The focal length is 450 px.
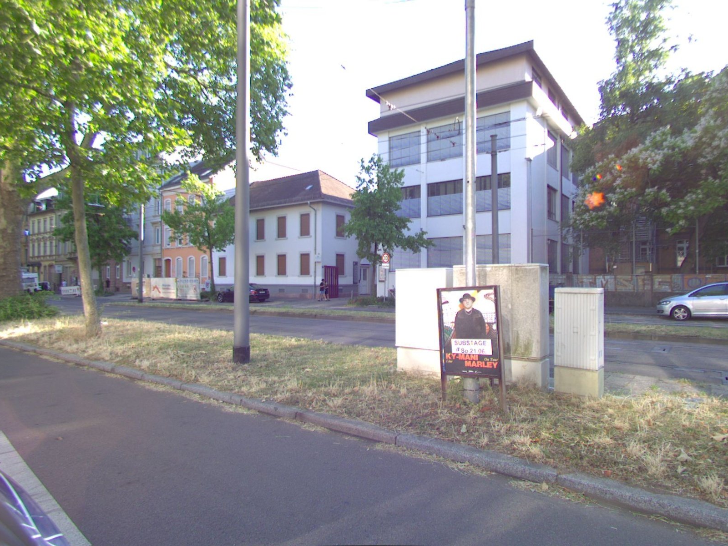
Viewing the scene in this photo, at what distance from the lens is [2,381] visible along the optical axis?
6.97 meters

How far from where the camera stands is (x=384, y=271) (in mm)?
33093

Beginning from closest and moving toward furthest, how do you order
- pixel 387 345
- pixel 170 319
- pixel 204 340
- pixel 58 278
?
pixel 204 340 < pixel 387 345 < pixel 170 319 < pixel 58 278

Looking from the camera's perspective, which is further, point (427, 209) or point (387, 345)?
point (427, 209)

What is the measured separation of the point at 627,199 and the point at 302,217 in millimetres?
24593

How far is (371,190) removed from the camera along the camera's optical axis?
2796 centimetres

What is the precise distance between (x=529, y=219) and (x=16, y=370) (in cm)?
2571

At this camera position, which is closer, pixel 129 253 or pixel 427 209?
pixel 427 209

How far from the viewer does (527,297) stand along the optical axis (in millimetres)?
5232

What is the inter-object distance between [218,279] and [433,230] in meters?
24.2

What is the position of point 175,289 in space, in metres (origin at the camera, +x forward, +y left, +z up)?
(39.41, 16.10, -1.38)

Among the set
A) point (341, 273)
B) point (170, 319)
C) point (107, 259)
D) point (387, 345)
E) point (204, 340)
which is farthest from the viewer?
point (107, 259)

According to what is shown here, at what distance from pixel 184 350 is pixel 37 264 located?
81.4 metres

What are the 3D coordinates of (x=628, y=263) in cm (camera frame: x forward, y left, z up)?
(4017, -2374, 81)

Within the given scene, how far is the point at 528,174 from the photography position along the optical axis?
2752 centimetres

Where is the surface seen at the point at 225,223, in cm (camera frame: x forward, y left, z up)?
(3758, 1133, 395)

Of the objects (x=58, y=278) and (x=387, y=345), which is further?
(x=58, y=278)

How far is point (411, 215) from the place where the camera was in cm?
3215

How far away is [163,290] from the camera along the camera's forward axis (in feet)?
132

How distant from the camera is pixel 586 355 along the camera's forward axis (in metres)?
9.34

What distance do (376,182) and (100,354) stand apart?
21.7 meters

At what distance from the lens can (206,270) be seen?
4664 cm

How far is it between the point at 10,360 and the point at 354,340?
7.24 m
